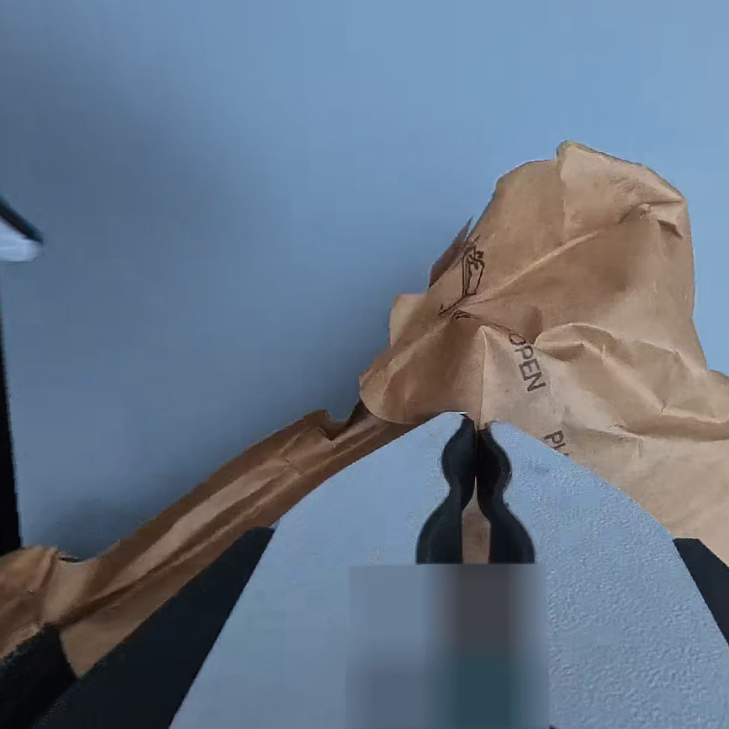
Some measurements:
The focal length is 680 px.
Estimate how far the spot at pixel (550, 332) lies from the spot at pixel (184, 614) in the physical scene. 3.8 in
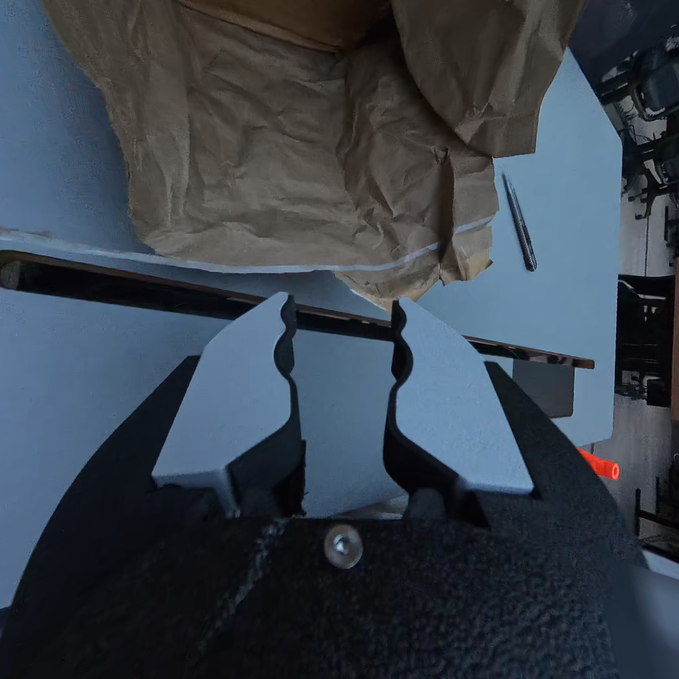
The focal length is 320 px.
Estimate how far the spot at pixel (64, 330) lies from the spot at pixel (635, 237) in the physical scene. 212.6 in
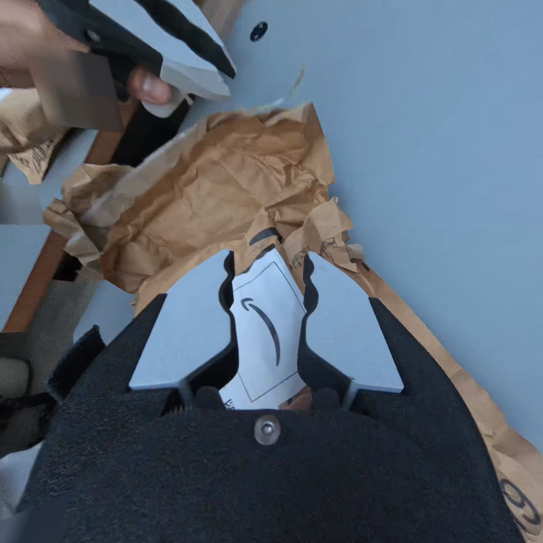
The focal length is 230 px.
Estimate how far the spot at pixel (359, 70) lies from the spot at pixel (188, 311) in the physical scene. 14.5 in
